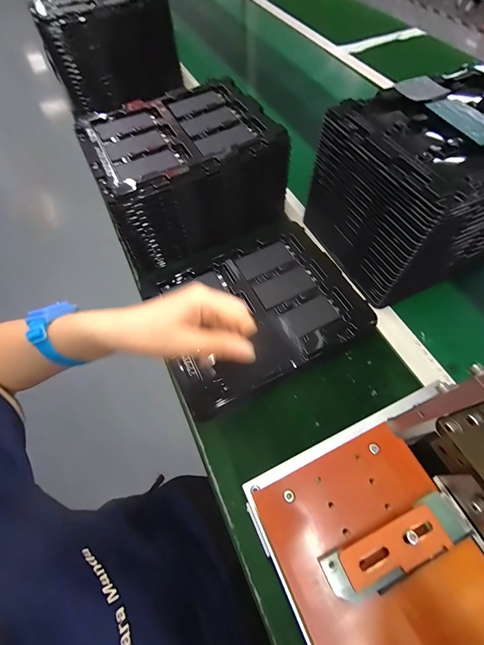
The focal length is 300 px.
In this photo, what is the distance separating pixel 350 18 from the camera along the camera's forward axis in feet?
4.463

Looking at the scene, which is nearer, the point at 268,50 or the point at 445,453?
the point at 445,453

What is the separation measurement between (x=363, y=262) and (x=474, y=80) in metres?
0.294

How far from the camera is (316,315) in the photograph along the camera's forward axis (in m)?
0.409

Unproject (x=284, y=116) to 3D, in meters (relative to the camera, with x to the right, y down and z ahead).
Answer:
(0.173, -0.850, 1.225)

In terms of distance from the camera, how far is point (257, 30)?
1.109m

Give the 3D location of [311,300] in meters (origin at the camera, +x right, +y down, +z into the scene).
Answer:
(0.099, -0.032, 0.422)

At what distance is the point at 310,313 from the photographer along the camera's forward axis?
0.412 m

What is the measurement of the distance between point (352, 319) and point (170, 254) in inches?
12.11

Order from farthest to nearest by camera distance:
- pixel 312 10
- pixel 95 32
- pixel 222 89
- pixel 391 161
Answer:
pixel 312 10, pixel 95 32, pixel 222 89, pixel 391 161

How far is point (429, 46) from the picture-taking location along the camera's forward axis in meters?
0.907

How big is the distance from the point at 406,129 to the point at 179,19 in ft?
5.592

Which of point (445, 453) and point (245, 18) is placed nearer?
point (445, 453)

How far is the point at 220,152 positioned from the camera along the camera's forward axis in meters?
0.416

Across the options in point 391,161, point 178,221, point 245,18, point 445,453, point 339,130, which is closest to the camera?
point 445,453

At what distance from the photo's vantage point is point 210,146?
429 mm

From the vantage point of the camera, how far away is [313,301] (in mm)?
421

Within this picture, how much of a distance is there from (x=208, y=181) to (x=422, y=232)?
0.929 feet

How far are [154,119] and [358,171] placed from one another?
1.094 ft

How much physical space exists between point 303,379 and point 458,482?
0.618 feet

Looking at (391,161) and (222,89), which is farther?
(222,89)

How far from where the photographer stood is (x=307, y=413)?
15.18 inches

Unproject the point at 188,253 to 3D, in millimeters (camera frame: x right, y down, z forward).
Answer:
(-91, -118, 509)
